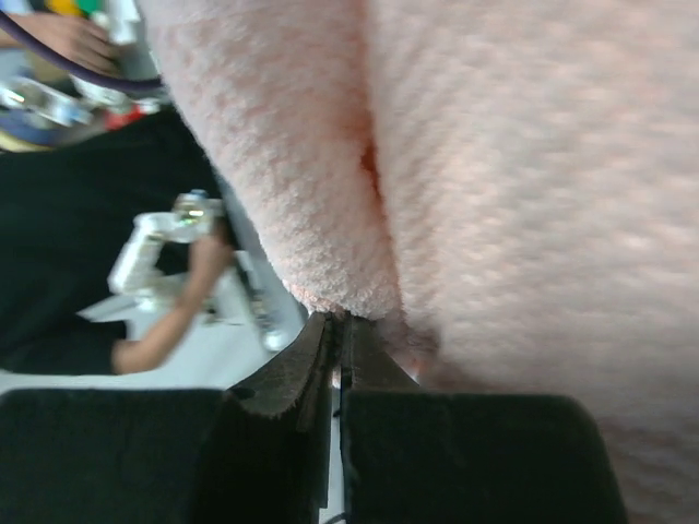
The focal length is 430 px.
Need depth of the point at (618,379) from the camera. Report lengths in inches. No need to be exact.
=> It's about 3 inches away.
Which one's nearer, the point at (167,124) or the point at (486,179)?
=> The point at (486,179) is closer.
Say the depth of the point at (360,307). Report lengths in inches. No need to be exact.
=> I'd say 5 inches.
